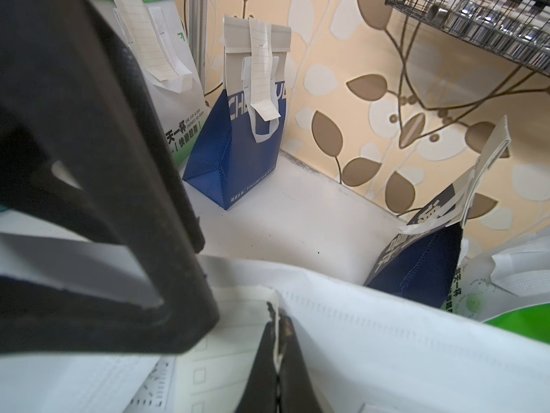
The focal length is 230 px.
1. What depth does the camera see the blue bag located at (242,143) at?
Approximately 387 mm
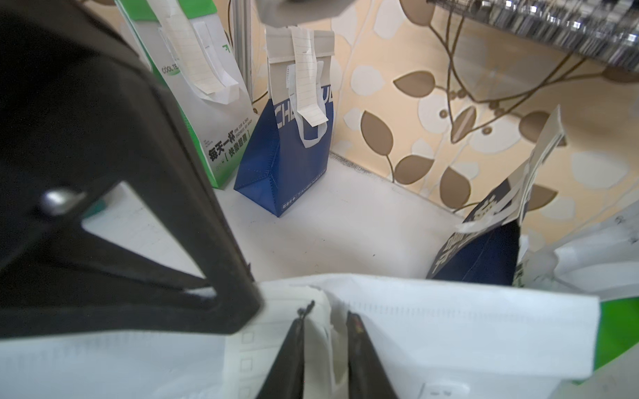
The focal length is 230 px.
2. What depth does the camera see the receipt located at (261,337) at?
Approximately 98 mm
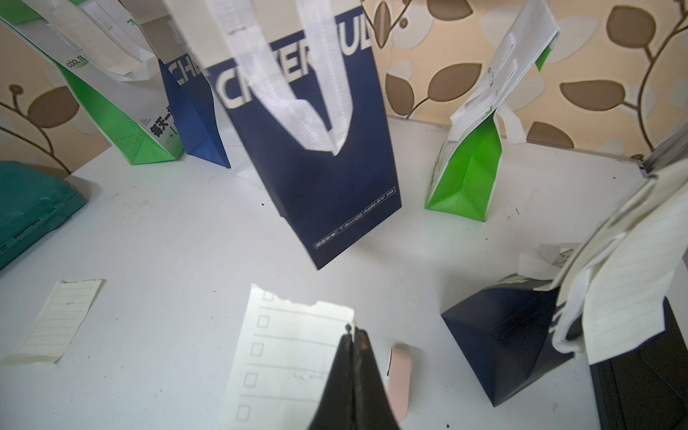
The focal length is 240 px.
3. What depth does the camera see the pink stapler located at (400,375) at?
Approximately 289 mm
